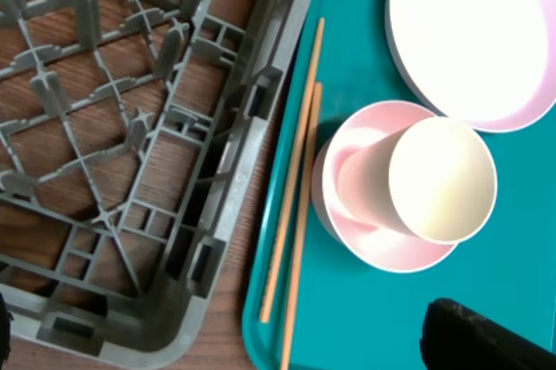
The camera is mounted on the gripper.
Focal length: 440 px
From the camera's own point of view, is the round plate near (479, 35) toward its left or right?
Right
Does dragging the teal tray near (515, 273) leftward take it away from the middle of the image?
No
